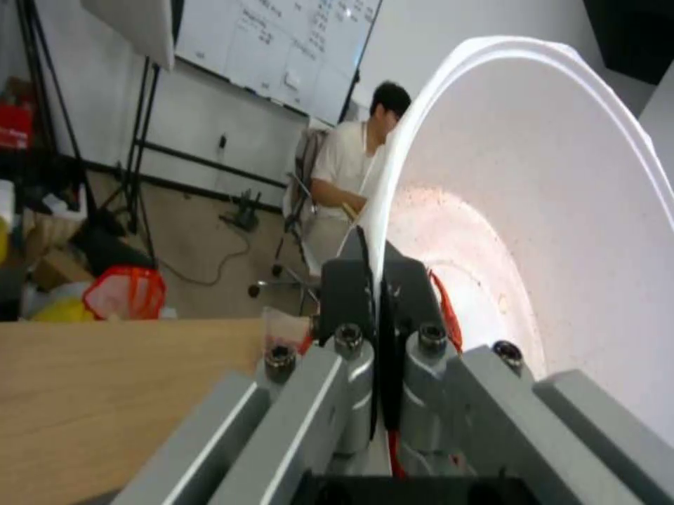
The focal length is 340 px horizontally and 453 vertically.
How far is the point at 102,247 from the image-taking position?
1.696 metres

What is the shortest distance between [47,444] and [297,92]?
2.705 m

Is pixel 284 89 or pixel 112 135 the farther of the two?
pixel 284 89

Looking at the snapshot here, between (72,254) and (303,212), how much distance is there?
1194 mm

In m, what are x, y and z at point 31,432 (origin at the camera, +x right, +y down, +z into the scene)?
(-0.374, 0.165, 0.409)

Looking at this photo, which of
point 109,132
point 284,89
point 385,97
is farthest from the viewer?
point 284,89

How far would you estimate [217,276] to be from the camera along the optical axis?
91.23 inches

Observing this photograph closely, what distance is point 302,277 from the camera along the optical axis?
2.755 metres

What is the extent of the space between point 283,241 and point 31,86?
1.819 meters

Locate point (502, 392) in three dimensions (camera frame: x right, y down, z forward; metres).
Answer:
(0.037, 0.023, 0.076)

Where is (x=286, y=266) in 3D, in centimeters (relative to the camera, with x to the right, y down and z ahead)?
(-41.0, 8.3, 276.0)

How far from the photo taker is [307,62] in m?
2.780

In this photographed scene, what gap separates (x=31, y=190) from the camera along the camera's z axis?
1.700 m

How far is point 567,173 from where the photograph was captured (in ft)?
0.670

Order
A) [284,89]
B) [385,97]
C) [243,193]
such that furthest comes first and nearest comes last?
[243,193], [284,89], [385,97]

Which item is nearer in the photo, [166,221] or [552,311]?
[552,311]

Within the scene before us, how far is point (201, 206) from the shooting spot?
286.3 centimetres

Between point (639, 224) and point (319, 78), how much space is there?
116.08 inches

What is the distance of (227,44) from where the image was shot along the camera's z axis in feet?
7.780

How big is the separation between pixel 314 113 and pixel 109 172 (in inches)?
64.94

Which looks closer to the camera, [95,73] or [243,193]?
[95,73]

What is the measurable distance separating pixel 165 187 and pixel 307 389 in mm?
3068

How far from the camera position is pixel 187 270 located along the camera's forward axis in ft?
7.253
